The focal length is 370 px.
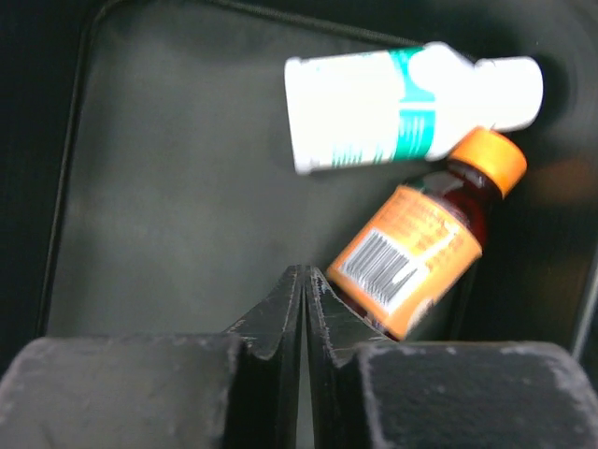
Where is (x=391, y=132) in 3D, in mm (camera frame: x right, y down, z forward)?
(31, -36, 136)

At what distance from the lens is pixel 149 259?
191 mm

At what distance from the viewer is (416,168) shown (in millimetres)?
183

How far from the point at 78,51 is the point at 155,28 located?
3.7 centimetres

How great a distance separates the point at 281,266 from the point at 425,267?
7.8 cm

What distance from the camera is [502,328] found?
14.6cm

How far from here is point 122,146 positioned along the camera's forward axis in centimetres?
18.5

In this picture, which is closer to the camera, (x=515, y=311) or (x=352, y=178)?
(x=515, y=311)

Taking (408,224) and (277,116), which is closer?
(408,224)

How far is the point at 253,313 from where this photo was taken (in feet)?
0.309

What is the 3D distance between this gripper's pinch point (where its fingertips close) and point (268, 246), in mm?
45

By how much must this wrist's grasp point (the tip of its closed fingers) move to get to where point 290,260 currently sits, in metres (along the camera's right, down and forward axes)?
(-0.007, -0.002, 0.040)

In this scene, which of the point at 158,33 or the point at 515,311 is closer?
the point at 515,311

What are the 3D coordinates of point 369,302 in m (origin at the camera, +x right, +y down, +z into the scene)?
(0.024, 0.028, 0.140)

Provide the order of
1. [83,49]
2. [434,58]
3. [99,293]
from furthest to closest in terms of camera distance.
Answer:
[99,293] → [83,49] → [434,58]

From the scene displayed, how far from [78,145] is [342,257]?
0.143 meters

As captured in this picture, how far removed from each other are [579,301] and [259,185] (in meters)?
0.138

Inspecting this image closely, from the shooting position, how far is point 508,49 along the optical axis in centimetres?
14.7

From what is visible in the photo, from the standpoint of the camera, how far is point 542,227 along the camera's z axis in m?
0.132

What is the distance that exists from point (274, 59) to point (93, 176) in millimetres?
109

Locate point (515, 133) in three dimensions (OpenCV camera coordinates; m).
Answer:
(0.088, -0.041, 0.154)

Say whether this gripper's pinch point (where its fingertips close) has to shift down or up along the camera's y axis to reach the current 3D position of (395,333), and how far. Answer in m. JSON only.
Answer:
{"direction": "down", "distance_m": 0.022}

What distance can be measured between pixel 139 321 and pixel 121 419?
183mm

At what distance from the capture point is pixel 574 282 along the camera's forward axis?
0.114m

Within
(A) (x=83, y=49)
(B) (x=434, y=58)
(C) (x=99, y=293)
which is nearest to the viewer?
(B) (x=434, y=58)

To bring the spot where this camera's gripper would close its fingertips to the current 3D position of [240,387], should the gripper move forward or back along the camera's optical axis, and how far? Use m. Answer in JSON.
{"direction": "back", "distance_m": 0.116}

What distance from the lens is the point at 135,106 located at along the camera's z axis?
183 millimetres
